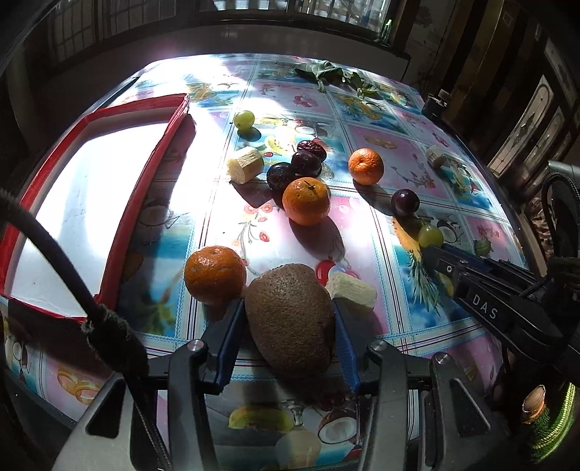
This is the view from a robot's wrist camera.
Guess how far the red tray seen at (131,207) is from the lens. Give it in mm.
Depth: 133 millimetres.
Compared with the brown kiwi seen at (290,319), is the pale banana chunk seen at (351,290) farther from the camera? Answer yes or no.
yes
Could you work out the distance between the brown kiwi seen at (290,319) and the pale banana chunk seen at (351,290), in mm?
Around 44 millimetres.
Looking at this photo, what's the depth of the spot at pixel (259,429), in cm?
About 9.4 centimetres.
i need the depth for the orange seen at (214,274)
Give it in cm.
Around 11.3 centimetres.
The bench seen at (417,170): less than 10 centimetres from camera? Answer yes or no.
no
